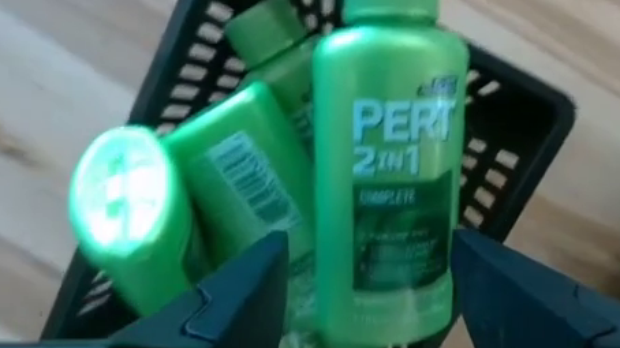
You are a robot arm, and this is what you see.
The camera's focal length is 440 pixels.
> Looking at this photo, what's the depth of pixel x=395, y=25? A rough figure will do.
about 4 in
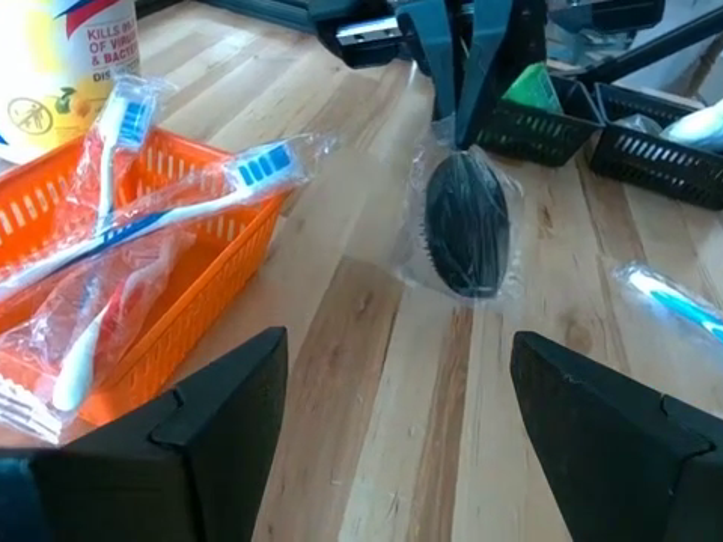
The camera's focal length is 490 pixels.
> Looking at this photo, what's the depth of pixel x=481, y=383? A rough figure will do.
about 10 in
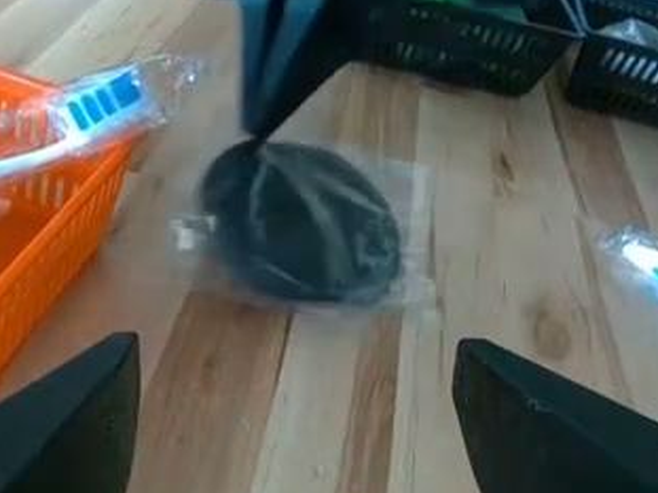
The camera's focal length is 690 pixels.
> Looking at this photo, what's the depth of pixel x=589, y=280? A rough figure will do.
about 14 in
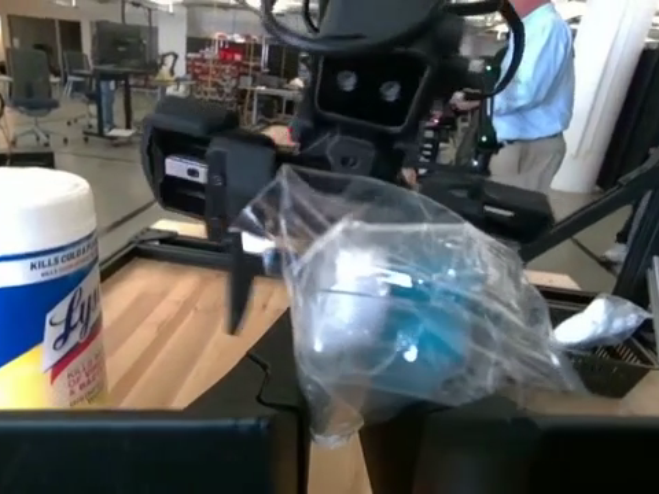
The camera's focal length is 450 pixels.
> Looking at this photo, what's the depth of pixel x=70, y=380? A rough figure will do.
about 11 in
